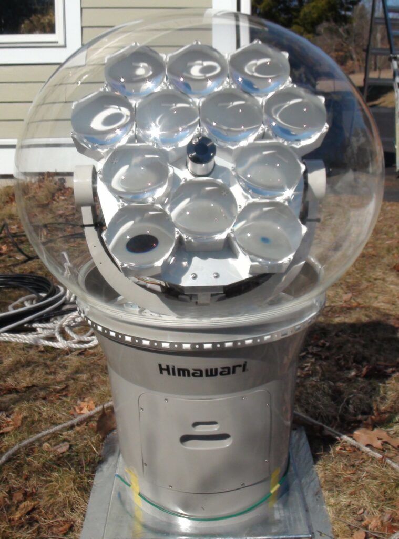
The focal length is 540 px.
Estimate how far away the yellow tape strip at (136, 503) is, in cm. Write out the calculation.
Endpoints: (132, 471), (139, 538)
Physical size ≈ 27.5 cm
Size in the image = √((139 − 132)² + (538 − 471)²) = 67 px
Depth = focal length × physical size / size in the image = 540 × 27.5 / 67 = 221.6 cm
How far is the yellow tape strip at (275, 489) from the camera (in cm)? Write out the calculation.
Endpoints: (276, 469), (273, 504)
Physical size ≈ 14.5 cm
Size in the image = √((276 − 273)² + (504 − 469)²) = 35 px
Depth = focal length × physical size / size in the image = 540 × 14.5 / 35 = 223.7 cm
